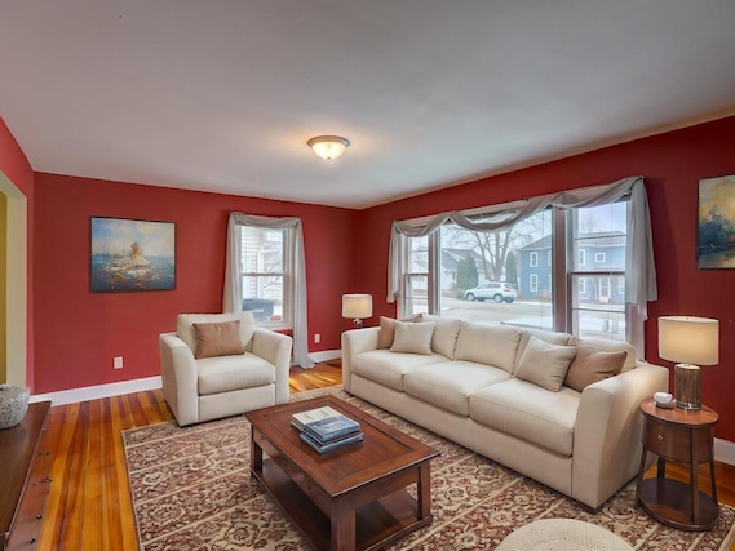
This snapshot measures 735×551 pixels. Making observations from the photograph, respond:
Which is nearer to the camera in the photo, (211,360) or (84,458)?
(84,458)

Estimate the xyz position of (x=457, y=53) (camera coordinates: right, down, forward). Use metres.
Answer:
(0.44, -1.09, 1.92)

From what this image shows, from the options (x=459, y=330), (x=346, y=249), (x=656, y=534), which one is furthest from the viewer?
(x=346, y=249)

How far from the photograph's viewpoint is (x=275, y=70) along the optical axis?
203cm

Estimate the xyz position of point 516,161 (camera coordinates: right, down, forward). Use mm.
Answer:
(1421, -1091, 3758)

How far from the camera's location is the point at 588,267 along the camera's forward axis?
352 centimetres

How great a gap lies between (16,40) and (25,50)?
9cm

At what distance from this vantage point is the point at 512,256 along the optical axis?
4.20m

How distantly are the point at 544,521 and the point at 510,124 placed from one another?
246 centimetres

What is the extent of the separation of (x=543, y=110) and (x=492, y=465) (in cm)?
244

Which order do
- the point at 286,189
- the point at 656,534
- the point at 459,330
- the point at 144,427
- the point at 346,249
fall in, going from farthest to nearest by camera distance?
the point at 346,249 > the point at 286,189 > the point at 459,330 > the point at 144,427 > the point at 656,534

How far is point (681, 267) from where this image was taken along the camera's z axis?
9.63 ft

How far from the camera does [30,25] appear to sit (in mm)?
1622

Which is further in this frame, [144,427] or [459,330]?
[459,330]

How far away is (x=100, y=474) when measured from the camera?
8.30ft

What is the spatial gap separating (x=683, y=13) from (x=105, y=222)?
4.93 meters

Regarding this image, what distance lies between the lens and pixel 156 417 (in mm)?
3538

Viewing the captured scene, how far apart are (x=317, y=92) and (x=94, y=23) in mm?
1090

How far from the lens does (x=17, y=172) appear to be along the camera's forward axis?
3.07 meters

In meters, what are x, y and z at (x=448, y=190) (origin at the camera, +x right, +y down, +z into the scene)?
(0.99, -1.04, 4.75)

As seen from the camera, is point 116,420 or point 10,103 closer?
point 10,103

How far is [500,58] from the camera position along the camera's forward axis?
1.97 meters

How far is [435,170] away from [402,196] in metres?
1.29
